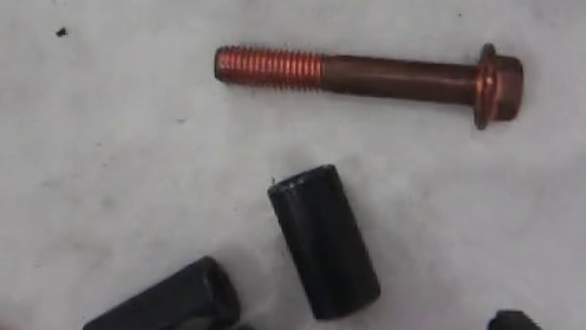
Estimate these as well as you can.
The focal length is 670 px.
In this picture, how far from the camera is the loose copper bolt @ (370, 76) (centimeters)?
15.9 centimeters

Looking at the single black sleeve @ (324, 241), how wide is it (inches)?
0.7 inches

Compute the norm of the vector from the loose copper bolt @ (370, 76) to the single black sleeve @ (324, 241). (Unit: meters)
0.040 meters

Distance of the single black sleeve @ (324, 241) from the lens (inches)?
6.2 inches

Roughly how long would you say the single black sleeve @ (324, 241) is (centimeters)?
3.5 centimeters

